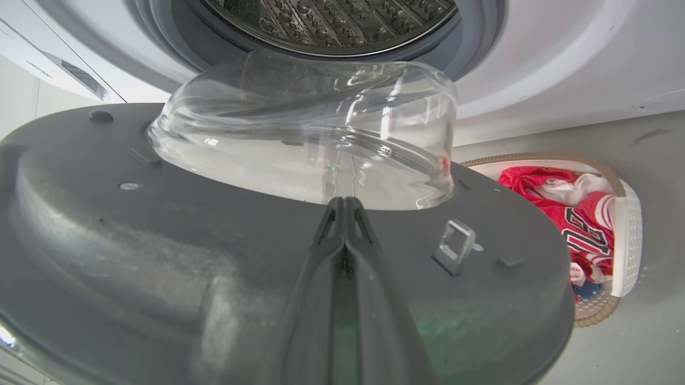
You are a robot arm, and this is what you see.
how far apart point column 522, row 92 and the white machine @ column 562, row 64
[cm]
6.3 centimeters
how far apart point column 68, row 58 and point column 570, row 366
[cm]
85.8 centimeters
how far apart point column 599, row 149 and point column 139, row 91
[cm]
72.6 centimeters
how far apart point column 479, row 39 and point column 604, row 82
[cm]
15.6 centimeters
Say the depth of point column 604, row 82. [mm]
266 millimeters
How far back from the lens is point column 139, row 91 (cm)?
36.1 centimeters
